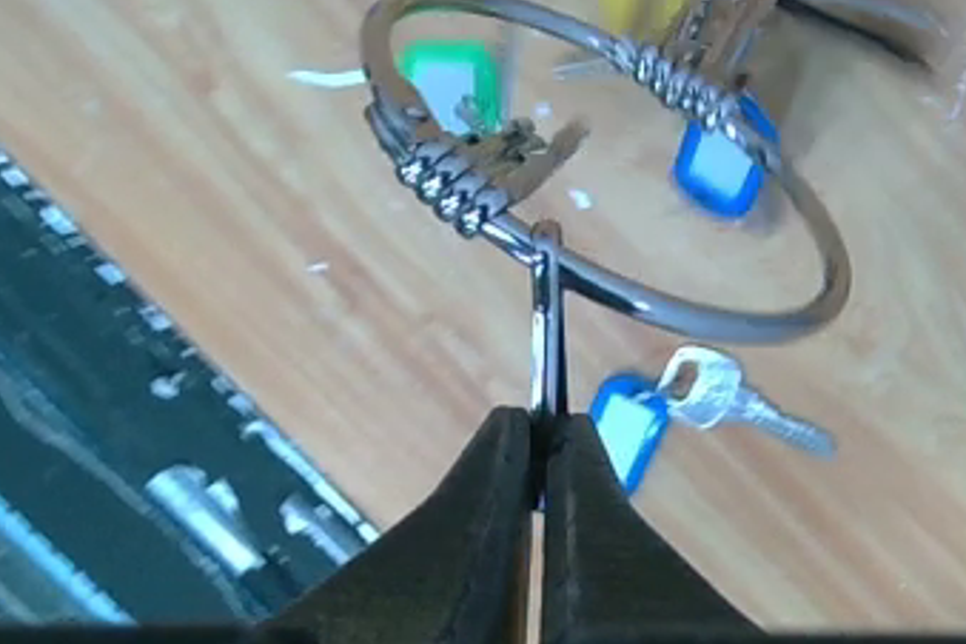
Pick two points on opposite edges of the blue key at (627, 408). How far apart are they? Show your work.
True size: about 2.7 cm
Edge pixels: (614, 378), (650, 459)
Size in the image = sqrt((650 - 614)^2 + (459 - 378)^2) = 89 px
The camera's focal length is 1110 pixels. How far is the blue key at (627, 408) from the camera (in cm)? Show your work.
Distance = focal length * true size / size in the image = 1110 * 2.7 / 89 = 33.7 cm
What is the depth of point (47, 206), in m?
0.348
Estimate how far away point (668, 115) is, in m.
0.288
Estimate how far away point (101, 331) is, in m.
0.365
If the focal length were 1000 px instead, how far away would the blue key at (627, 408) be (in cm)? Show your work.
Distance = focal length * true size / size in the image = 1000 * 2.7 / 89 = 30.3 cm
